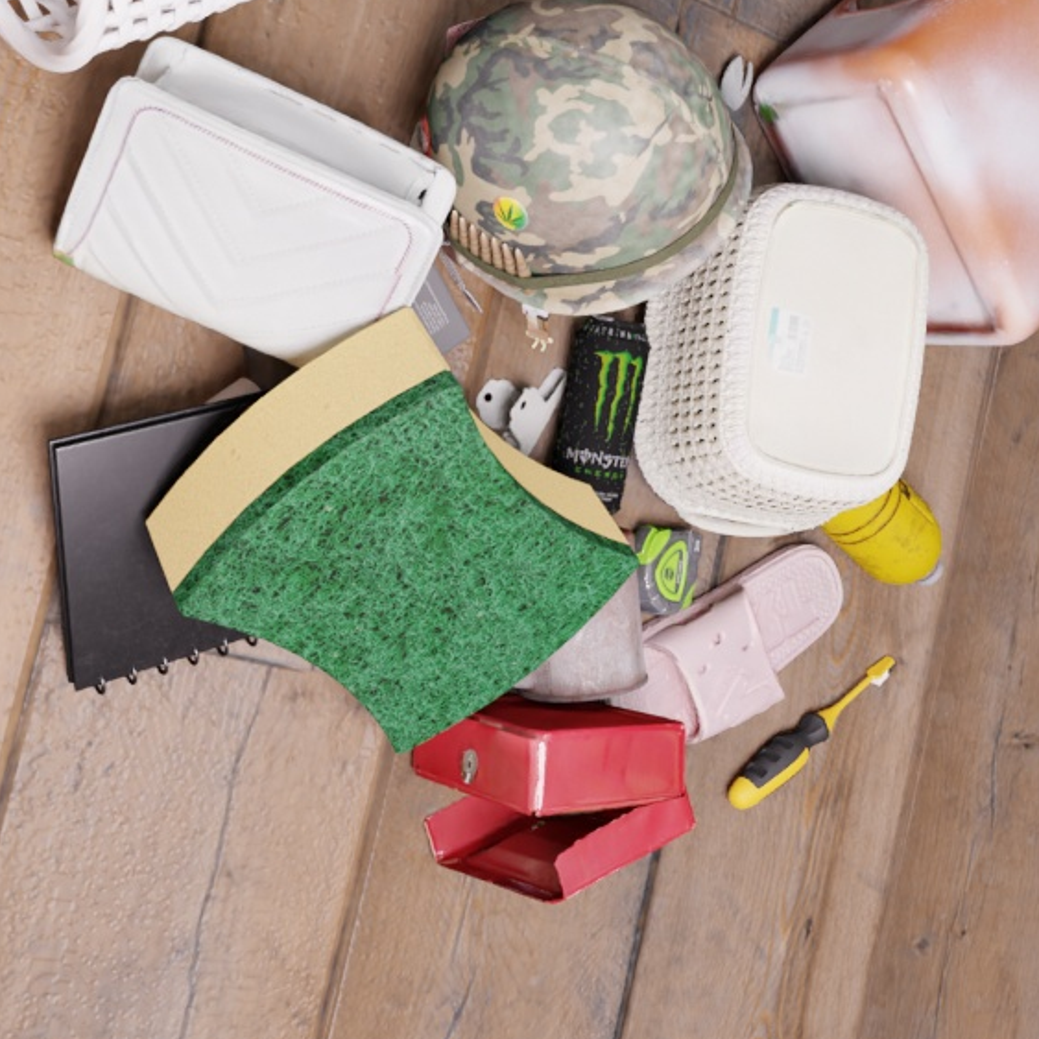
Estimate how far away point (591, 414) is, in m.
1.138
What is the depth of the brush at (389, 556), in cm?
99.6
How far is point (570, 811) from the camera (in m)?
1.042
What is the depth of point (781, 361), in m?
1.102
